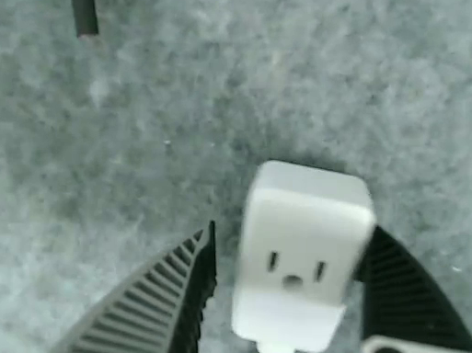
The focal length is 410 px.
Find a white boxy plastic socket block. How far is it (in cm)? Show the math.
Location: (309, 222)
Endpoints: (239, 253), (352, 275)
Size in pixels = sqrt((352 - 239)^2 + (275 - 253)^2) = 115 px
Physical size: about 2.9 cm
Depth = focal length * physical size / size in pixels = 410 * 2.9 / 115 = 10.3 cm
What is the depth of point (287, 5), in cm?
10.4
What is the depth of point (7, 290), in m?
0.138
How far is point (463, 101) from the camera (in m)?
0.111
